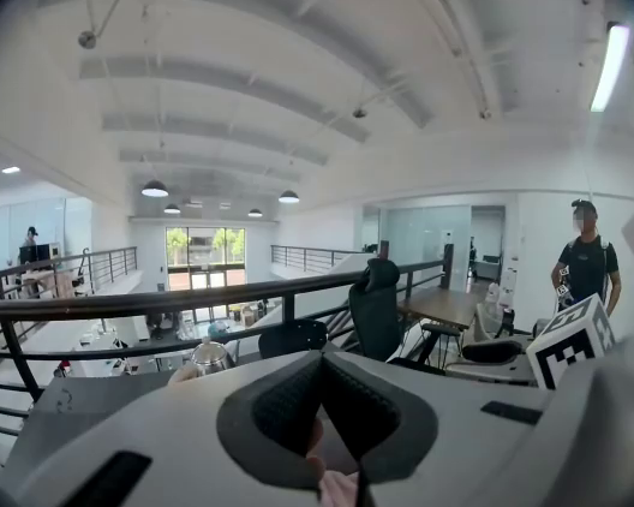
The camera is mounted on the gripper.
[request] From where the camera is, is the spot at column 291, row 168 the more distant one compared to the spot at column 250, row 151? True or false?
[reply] True.
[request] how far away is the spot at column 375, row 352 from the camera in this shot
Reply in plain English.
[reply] It's roughly 2.8ft from the lens.
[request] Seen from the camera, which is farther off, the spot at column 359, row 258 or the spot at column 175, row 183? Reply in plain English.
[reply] The farther one is the spot at column 175, row 183.
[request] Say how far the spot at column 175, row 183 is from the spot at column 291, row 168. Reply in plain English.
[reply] ~12.7ft
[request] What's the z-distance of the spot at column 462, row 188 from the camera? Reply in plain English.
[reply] 8.3ft from the camera.
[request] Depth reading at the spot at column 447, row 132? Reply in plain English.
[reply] 8.5ft.
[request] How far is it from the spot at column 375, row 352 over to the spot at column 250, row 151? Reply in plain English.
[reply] Estimated: 17.1ft.
